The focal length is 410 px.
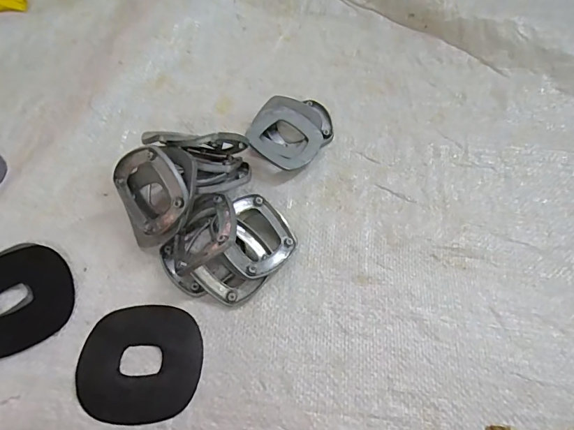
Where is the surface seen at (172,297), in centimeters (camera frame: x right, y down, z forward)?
(-8.6, 6.2, 30.9)

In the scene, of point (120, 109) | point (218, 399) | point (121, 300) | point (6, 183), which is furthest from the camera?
point (120, 109)

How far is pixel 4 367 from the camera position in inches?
11.01

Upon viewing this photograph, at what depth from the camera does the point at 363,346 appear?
0.983 feet

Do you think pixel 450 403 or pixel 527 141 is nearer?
pixel 450 403

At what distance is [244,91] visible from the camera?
1.373ft

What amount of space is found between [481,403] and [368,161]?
0.211m

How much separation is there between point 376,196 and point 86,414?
0.271 metres

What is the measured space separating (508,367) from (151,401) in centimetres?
24.8

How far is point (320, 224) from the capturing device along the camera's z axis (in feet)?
1.131

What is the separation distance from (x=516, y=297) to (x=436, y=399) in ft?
0.344

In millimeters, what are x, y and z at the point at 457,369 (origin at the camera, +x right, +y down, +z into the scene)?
(121, 110, 293)

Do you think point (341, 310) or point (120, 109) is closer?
point (341, 310)

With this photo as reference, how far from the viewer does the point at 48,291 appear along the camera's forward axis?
305mm

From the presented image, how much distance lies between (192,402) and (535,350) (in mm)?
246

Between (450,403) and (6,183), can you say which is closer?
(450,403)

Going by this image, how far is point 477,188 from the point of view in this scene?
371 millimetres

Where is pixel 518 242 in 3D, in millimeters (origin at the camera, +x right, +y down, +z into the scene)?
(191, 23, 342)

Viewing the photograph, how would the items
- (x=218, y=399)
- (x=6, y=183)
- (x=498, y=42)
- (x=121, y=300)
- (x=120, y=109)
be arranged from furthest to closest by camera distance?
(x=498, y=42) → (x=120, y=109) → (x=6, y=183) → (x=121, y=300) → (x=218, y=399)

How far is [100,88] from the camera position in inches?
15.64

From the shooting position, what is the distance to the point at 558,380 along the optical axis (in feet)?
0.958

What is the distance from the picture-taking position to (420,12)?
0.457 metres

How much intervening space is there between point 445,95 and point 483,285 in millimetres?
205
